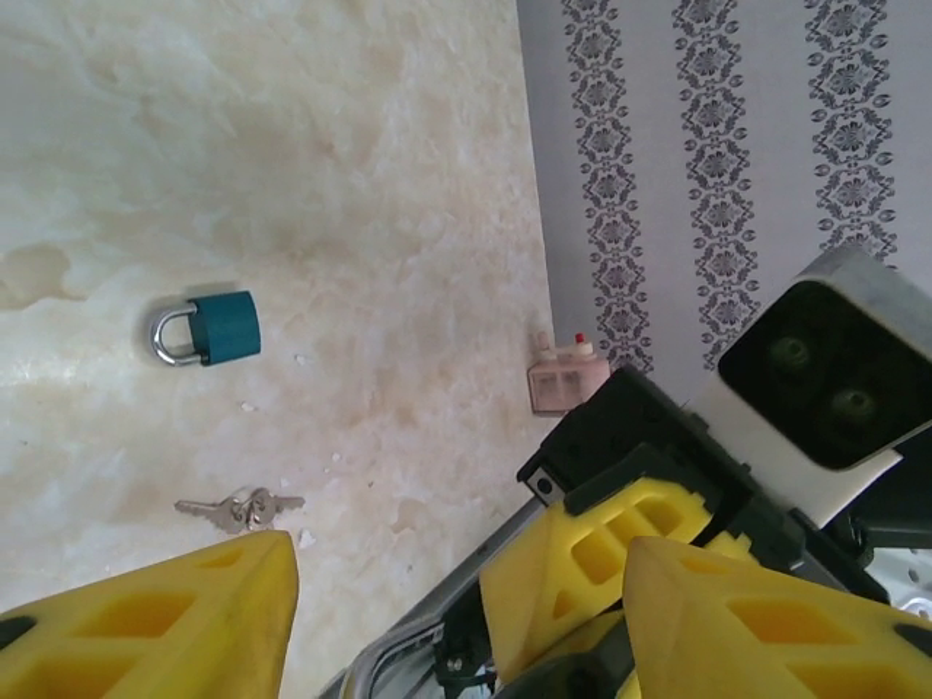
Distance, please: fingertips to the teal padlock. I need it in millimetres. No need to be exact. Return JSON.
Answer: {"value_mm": 252}
